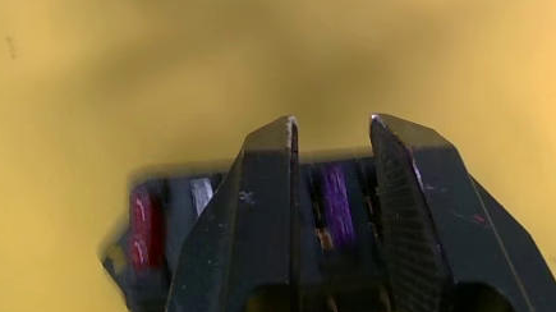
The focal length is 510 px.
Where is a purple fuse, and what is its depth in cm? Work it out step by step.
Position in the image: (336, 205)
Edge pixels: (328, 166), (343, 247)
Size in the image = √((343 - 328)² + (247 - 166)²) = 82 px
Physical size ≈ 2.2 cm
Distance from the camera = focal length × physical size / size in the image = 510 × 2.2 / 82 = 13.7 cm
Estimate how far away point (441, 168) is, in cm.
7.4
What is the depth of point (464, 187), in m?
0.071
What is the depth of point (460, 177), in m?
0.072
